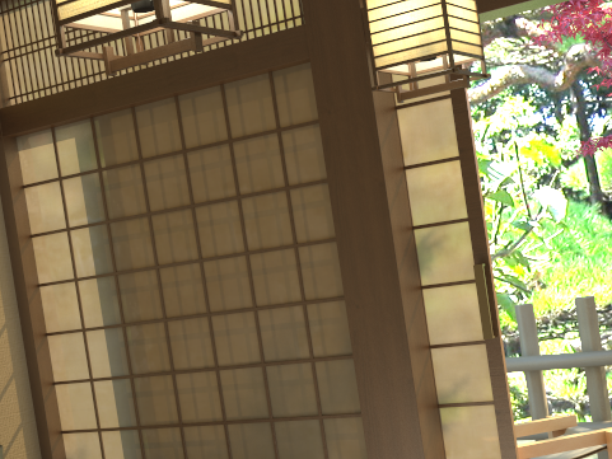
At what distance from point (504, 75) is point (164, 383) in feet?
20.0

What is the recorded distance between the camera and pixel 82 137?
544 cm

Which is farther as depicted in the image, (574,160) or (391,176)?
(574,160)

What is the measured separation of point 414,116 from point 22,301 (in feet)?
7.29

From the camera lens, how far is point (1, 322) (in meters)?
5.49

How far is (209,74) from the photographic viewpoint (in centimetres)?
494

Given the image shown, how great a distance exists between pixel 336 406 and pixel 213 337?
0.69 m

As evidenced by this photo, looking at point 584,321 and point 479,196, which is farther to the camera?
point 584,321

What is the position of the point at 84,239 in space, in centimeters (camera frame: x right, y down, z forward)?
(-108, 5, 547)

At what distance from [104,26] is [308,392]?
3066mm

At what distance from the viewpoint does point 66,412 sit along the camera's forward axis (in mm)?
5600

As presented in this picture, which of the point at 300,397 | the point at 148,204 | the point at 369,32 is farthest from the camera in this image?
the point at 148,204

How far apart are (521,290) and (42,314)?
5.79m

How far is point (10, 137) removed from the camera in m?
5.63

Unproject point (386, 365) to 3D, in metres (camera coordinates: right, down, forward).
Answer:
(0.33, 0.55, 4.57)

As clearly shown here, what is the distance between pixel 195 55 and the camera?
4.97 m

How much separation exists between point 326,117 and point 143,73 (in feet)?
3.19

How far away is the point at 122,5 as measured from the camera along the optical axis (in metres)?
1.85

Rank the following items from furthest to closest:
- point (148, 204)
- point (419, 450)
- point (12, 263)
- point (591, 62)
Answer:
point (591, 62), point (12, 263), point (148, 204), point (419, 450)

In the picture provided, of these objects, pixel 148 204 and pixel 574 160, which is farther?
pixel 574 160

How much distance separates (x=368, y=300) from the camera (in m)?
4.59

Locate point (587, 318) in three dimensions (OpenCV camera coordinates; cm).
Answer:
(173, 55, 696)

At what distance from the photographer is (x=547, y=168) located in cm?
1033
